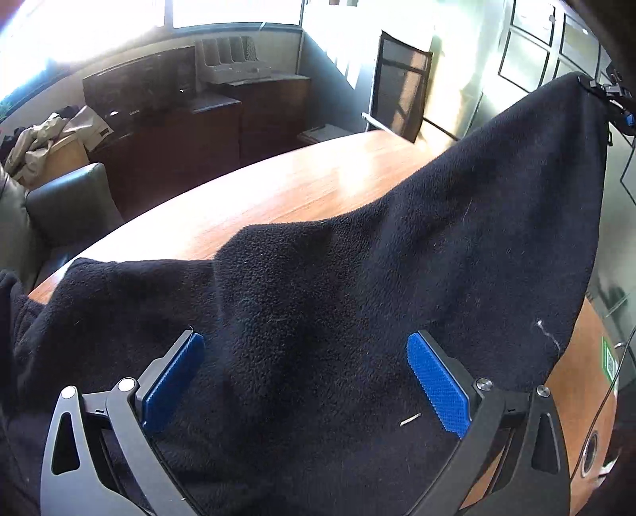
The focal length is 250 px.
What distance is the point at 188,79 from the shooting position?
80.4 cm

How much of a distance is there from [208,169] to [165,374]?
119.7 centimetres

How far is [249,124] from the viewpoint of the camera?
1148 mm

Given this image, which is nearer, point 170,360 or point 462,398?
point 462,398

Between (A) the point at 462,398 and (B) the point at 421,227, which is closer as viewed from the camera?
(A) the point at 462,398

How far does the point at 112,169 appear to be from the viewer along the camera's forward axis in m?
0.71

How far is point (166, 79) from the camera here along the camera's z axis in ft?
2.37

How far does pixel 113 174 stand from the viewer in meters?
0.72

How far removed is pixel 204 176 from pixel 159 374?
1.20 meters

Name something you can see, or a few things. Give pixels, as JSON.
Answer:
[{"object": "table", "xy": [318, 183]}, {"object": "black fleece", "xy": [318, 310]}]

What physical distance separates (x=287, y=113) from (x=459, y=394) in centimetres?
154.3

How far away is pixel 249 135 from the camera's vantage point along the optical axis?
1194 millimetres

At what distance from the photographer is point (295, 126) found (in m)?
1.39

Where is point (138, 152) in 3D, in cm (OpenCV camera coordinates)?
(-70.7, -44.9, 76.0)

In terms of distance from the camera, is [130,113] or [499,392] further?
[130,113]

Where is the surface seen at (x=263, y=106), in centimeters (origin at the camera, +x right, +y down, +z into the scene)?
(-25.3, -84.7, 113.9)

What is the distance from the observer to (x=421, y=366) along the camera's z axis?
9.5cm

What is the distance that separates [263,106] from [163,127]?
582 mm
